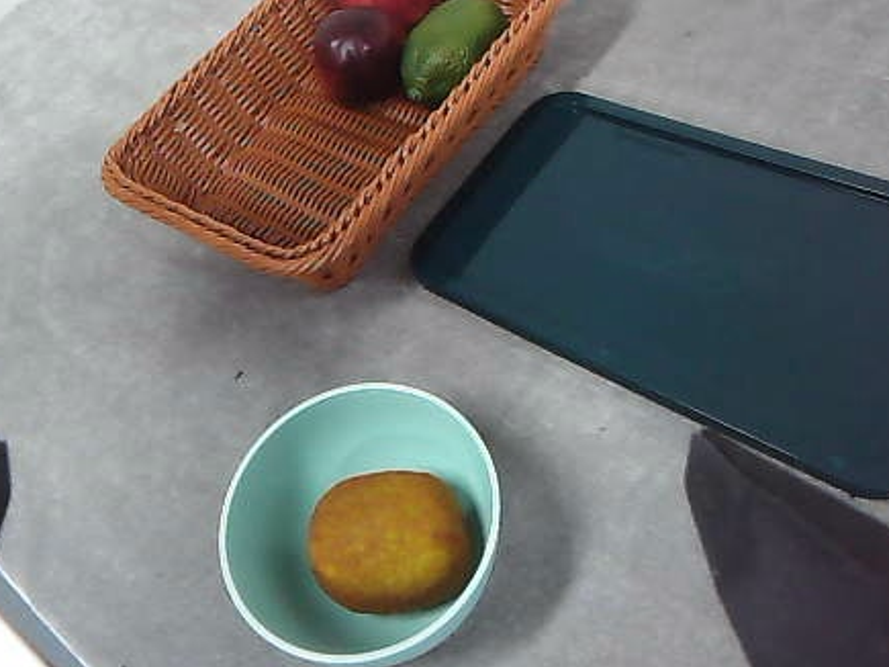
- If objects are stored in an array ordered by image column, with index 0 at the left, which gets index 0: the raised lip or the dark purple round fruit at (356, 54)?
- the dark purple round fruit
- Drawing a vertical divider line midway between the green avocado-shaped fruit at (452, 46) and the raised lip, which side of it is the raised lip on, left or right?
- right
- Where should a robot be, left or right of the deep teal-green ceramic bowl at (272, 459), to push it away from the side edge of the picture it's nearest?
- left
- If the dark purple round fruit at (356, 54) were moved to exactly where the rounded golden-brown fruit is, would it look smaller in the photo?
- no
